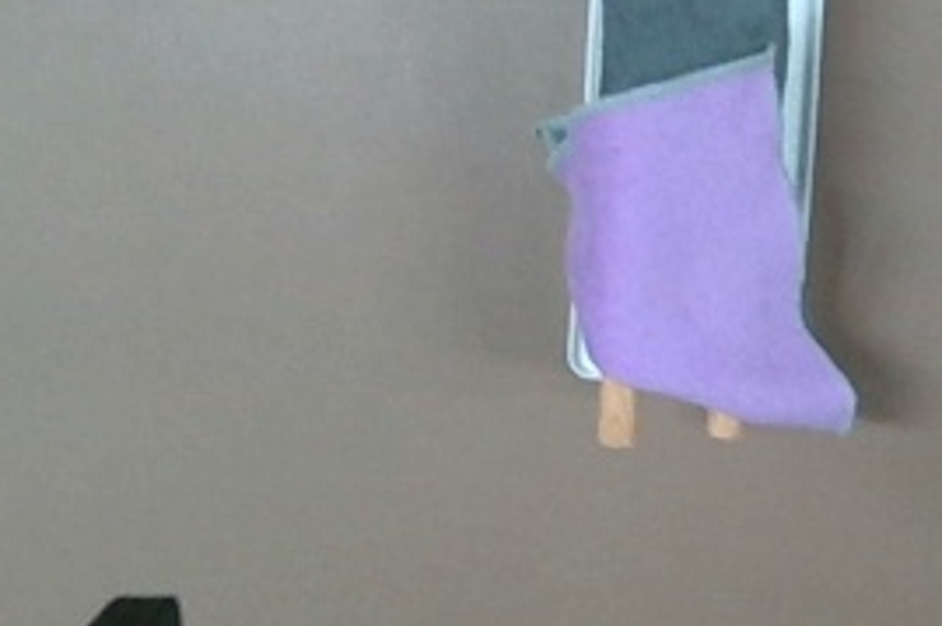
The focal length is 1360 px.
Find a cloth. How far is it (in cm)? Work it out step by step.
Position in the image: (681, 201)
Edges: (650, 87), (728, 410)
Span in the image = √((728 - 650)² + (410 - 87)²) = 332 px
True span ≈ 12.6 cm
Depth = focal length × true span / span in the image = 1360 × 12.6 / 332 = 51.6 cm
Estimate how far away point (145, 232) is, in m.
0.662
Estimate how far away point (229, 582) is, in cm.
66.3
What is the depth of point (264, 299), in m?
0.657
